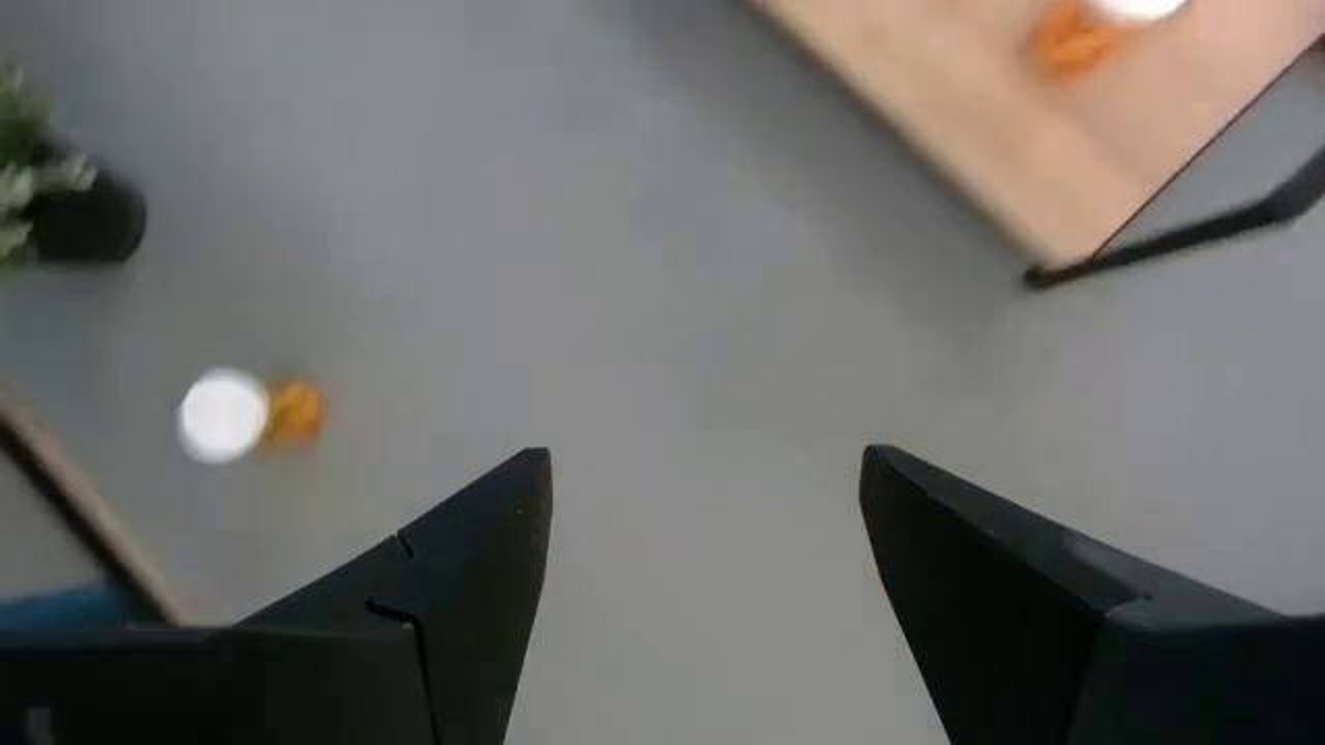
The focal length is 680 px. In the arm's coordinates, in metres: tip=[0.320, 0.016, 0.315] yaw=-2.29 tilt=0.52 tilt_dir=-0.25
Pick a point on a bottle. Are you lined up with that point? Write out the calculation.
Bottle: pixel (1087, 38)
Going straight down, the gripper lands at: (804, 453)
Gap right in the picture ~ 0.141 m
Gap up in the picture ~ 0.199 m
Picture right, in the arm's axes = (cos(yaw), sin(yaw)) = (cos(-2.29), sin(-2.29)) = (-0.659, -0.752)
Picture up, in the arm's axes = (-sin(yaw), cos(yaw)) = (0.752, -0.659)
Move = gap right * picture right + gap up * picture up = 0.141 * (-0.659, -0.752) + 0.199 * (0.752, -0.659) = (0.057, -0.237) m
New position = tip + move = (0.320, 0.016) + (0.057, -0.237) = (0.377, -0.221) m
Length of the move = sqrt(0.057**2 + (-0.237)**2) = 0.244 m
Lined up (within 0.02 m)? 0.244 >= 0.02, so no
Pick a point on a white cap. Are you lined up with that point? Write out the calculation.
White cap: pixel (222, 406)
Going straight down, the gripper lands at: (804, 453)
Gap right in the picture ~ -0.302 m
Gap up in the picture ~ 0.025 m
Picture right, in the arm's axes = (cos(yaw), sin(yaw)) = (cos(-2.29), sin(-2.29)) = (-0.659, -0.752)
Picture up, in the arm's axes = (-sin(yaw), cos(yaw)) = (0.752, -0.659)
Move = gap right * picture right + gap up * picture up = -0.302 * (-0.659, -0.752) + 0.025 * (0.752, -0.659) = (0.218, 0.211) m
New position = tip + move = (0.320, 0.016) + (0.218, 0.211) = (0.538, 0.227) m
Length of the move = sqrt(0.218**2 + 0.211**2) = 0.303 m
Lined up (within 0.02 m)? 0.303 >= 0.02, so no
